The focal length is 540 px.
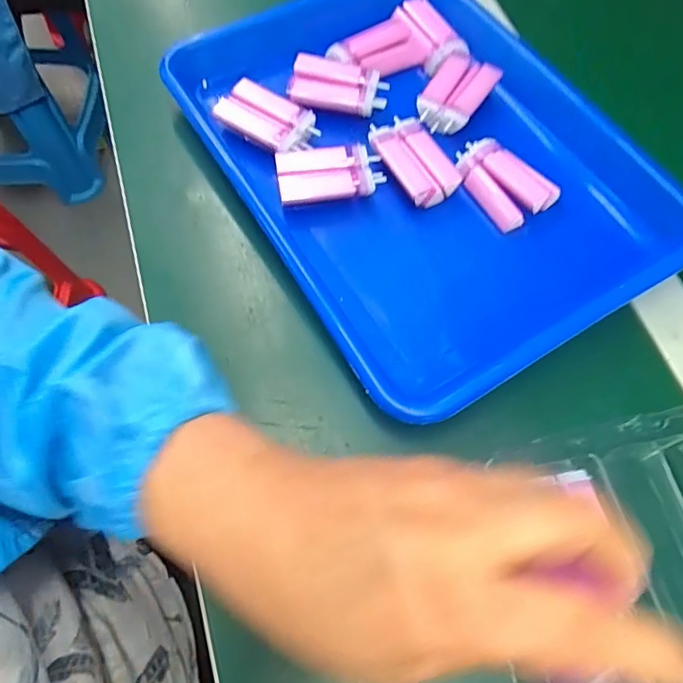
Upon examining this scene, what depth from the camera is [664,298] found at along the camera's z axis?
0.349 metres

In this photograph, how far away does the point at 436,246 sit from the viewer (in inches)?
14.42

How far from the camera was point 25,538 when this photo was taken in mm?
264

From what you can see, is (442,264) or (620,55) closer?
(442,264)

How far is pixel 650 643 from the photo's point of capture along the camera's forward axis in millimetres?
158

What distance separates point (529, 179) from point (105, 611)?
392 mm

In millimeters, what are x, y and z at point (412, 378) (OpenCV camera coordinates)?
(42, 22, 318)

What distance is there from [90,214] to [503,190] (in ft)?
4.116

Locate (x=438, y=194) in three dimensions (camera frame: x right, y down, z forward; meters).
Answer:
(0.065, -0.099, 0.362)

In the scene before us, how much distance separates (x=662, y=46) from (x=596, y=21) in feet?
0.820

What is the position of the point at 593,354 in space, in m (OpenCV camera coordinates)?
(0.169, 0.009, 0.359)

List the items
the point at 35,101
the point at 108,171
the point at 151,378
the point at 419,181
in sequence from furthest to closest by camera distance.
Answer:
1. the point at 108,171
2. the point at 35,101
3. the point at 419,181
4. the point at 151,378

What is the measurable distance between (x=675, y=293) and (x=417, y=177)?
184 mm

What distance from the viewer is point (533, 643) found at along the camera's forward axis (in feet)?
0.503

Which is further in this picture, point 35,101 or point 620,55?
point 620,55

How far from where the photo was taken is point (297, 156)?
0.365 m

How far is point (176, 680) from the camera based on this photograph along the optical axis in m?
0.346

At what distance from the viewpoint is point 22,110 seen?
1101 mm

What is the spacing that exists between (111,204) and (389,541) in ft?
4.512

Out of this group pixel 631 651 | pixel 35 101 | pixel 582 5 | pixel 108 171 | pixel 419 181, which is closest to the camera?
pixel 631 651

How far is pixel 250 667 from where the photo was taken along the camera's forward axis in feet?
1.110

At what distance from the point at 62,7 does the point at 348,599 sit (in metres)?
1.167
